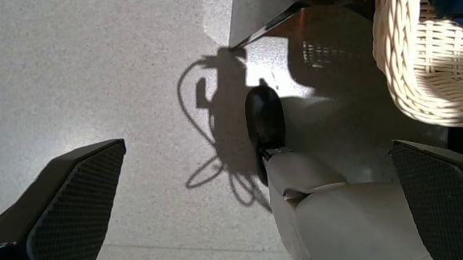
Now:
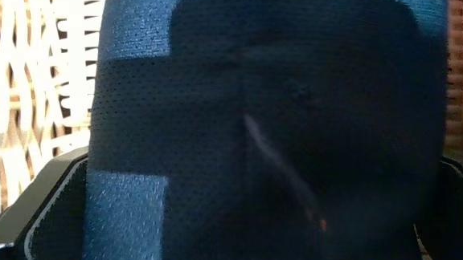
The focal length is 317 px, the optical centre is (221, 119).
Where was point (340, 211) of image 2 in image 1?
out of view
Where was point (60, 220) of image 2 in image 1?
on the gripper
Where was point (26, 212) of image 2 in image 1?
on the gripper
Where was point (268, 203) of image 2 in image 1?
out of view
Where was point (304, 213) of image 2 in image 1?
out of view
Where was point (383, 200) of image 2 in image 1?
out of view
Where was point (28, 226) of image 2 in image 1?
on the gripper
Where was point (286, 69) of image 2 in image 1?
out of view
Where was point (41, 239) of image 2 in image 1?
on the gripper
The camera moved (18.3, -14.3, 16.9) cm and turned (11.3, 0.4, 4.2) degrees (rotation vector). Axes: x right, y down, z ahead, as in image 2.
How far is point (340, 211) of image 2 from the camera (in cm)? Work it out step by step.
Same point in image 1: out of view, so can't triangulate
Depth: about 7.6 cm
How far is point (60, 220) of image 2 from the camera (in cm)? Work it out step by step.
Same point in image 1: it moves with the camera, so can't triangulate
Depth: about 7.2 cm
